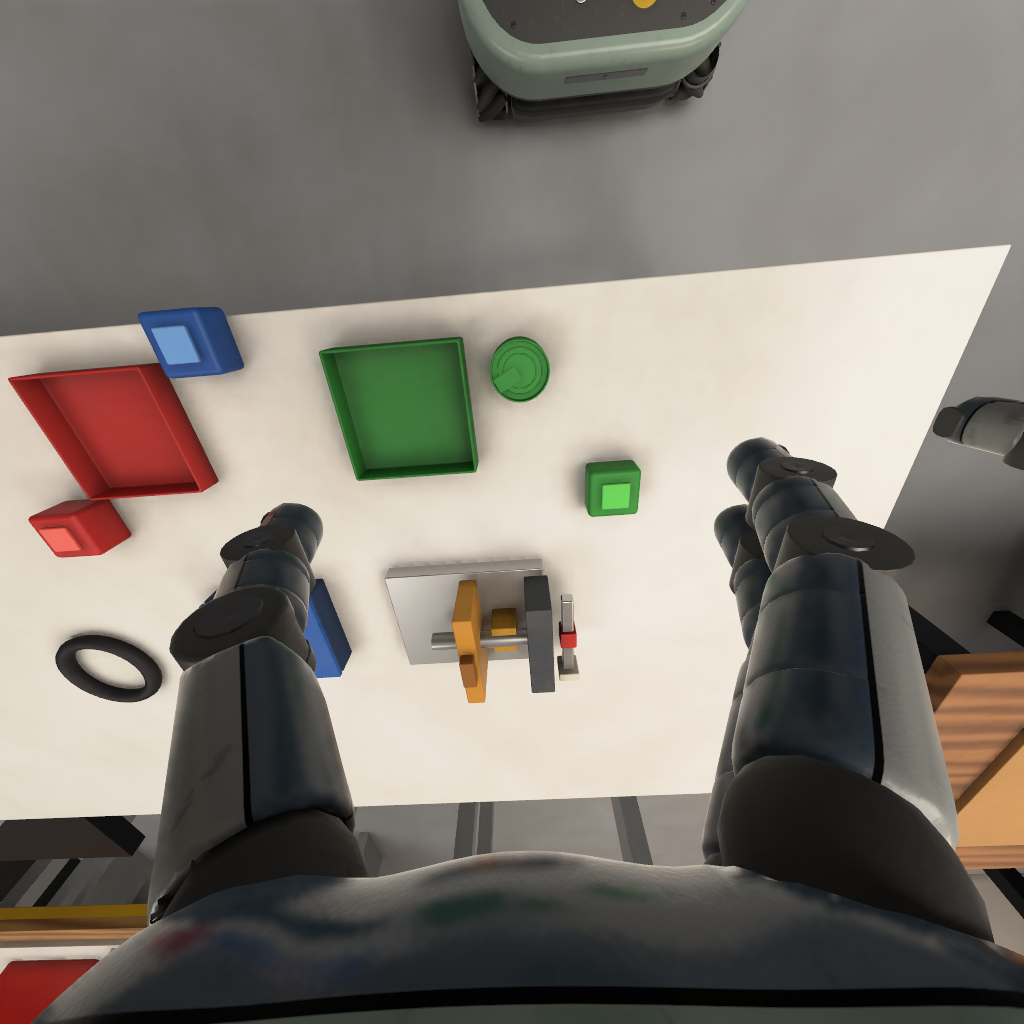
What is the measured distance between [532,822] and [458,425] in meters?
2.812

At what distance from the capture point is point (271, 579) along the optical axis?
0.090 meters

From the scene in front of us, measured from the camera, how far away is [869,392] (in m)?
0.393

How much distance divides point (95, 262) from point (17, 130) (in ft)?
0.826

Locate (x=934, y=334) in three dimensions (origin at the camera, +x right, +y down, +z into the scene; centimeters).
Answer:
(40.3, -16.9, 36.7)

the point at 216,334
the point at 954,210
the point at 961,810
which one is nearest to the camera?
the point at 216,334

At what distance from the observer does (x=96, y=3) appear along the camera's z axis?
76.8cm

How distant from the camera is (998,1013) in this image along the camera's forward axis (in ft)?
0.071

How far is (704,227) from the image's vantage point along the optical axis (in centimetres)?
94.0

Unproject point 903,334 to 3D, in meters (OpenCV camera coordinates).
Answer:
(0.374, -0.169, 0.367)

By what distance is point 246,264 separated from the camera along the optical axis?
3.211ft

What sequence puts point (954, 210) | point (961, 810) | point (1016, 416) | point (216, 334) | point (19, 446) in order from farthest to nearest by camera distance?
point (954, 210)
point (961, 810)
point (19, 446)
point (216, 334)
point (1016, 416)

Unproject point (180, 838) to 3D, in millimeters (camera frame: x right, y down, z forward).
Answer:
(-38, 38, 45)

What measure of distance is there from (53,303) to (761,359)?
1648 mm

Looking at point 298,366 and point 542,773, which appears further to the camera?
point 542,773

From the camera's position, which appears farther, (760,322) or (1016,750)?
(1016,750)

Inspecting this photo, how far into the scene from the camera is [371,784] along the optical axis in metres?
0.755

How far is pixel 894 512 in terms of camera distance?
132.0cm

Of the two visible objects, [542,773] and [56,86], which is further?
[56,86]

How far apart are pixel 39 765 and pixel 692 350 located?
4.233 feet

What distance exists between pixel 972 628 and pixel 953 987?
8.104 ft

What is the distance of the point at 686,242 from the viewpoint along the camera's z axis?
3.131 feet

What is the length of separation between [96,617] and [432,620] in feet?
1.582
